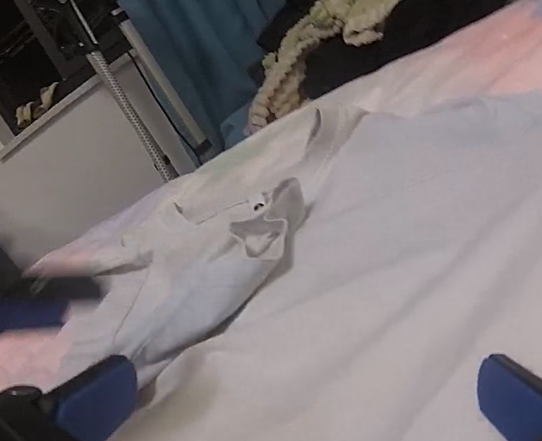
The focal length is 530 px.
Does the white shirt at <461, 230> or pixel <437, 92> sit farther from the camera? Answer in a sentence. From the camera's viewpoint, the farther of the white shirt at <461, 230> and pixel <437, 92> is pixel <437, 92>.
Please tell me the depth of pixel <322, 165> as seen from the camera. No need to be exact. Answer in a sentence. Measured from the camera, pixel <322, 165> is 45cm away.
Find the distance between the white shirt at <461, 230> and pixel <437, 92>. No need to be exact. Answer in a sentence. The actual distance between the white shirt at <461, 230> and pixel <437, 92> is close to 24cm.
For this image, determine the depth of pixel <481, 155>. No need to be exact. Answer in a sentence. Seen from the camera, pixel <481, 155> lies at a depth of 31cm.
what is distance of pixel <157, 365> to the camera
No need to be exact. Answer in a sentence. The distance between the lens and pixel <157, 365> is 33cm.
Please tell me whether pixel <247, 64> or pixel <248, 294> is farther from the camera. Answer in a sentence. Between pixel <247, 64> and pixel <248, 294>, the greater distance from the camera belongs to pixel <247, 64>.
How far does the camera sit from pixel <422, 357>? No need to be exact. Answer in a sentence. The distance between the lens and pixel <422, 357> is 22cm.
